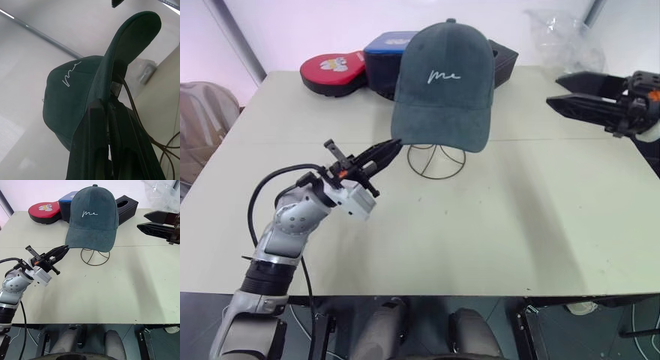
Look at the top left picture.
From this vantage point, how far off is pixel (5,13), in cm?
About 89.2cm.

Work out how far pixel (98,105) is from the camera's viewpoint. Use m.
About 0.083m.

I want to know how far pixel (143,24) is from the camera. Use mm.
About 114mm.

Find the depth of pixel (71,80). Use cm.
About 18.4cm.

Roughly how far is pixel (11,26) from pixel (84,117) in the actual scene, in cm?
About 101.8cm.

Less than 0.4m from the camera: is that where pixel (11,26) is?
No.

